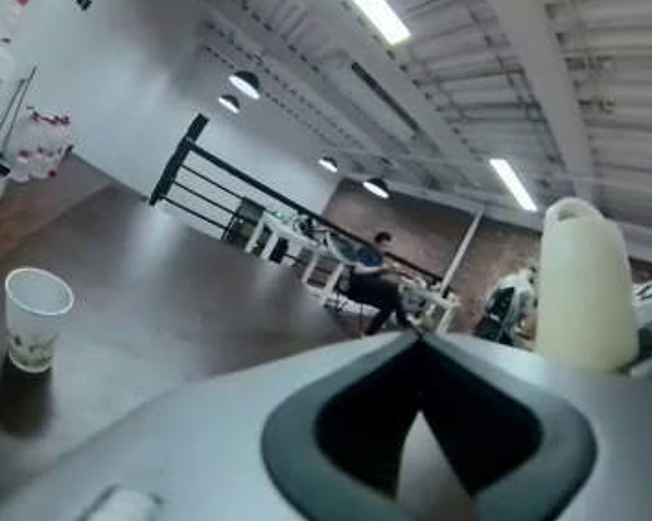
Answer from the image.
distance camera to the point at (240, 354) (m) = 0.6
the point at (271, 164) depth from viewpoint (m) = 5.5
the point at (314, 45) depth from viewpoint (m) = 3.0
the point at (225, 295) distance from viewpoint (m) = 0.8
